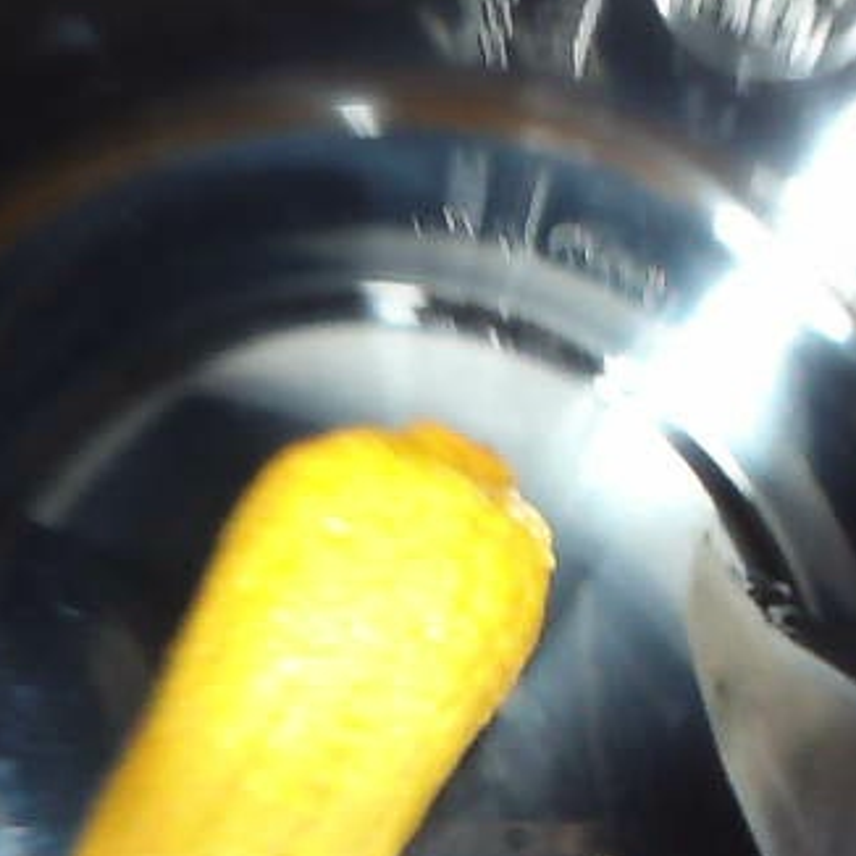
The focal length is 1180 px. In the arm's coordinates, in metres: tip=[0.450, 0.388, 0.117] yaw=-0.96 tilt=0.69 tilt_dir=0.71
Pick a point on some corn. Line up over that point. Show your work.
Corn: at (321, 686)
Going straight down, the gripper lands at: (293, 603)
Error right in the image ~ 0.004 m
Error up in the image ~ -0.010 m
Image right, in the arm's axes = (cos(yaw), sin(yaw)) = (cos(-0.96), sin(-0.96)) = (0.574, -0.819)
Image up, in the arm's axes = (-sin(yaw), cos(yaw)) = (0.819, 0.574)
Move = error right * image right + error up * image up = 0.004 * (0.574, -0.819) + (-0.010) * (0.819, 0.574) = (-0.006, -0.009) m
New position = tip + move = (0.450, 0.388) + (-0.006, -0.009) = (0.444, 0.379) m
Length of the move = sqrt((-0.006)**2 + (-0.009)**2) = 0.011 m
Lined up before moving (within 0.02 m)? 0.011 < 0.02, so yes
